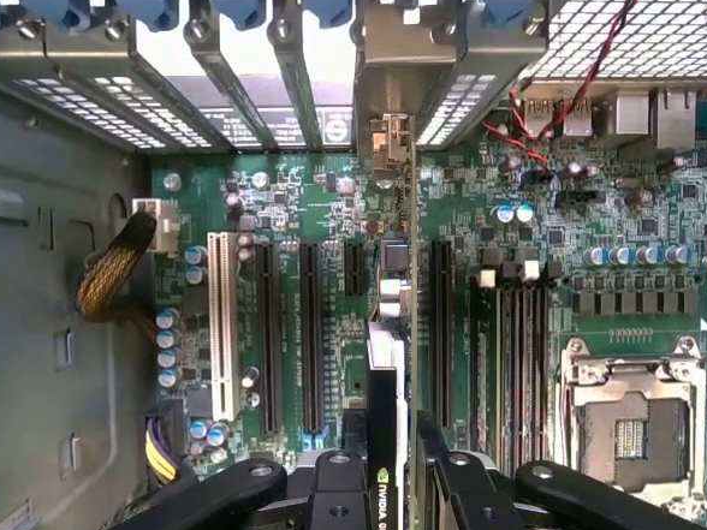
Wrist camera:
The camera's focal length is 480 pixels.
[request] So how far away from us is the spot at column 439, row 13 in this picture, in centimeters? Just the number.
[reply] 12
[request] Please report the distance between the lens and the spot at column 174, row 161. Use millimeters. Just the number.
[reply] 222
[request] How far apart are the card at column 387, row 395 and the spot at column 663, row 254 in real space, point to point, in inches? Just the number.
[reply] 7
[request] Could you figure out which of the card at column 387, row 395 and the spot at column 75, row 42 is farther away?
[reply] card at column 387, row 395
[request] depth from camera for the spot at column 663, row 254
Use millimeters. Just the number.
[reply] 229
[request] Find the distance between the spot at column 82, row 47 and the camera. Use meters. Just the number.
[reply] 0.12
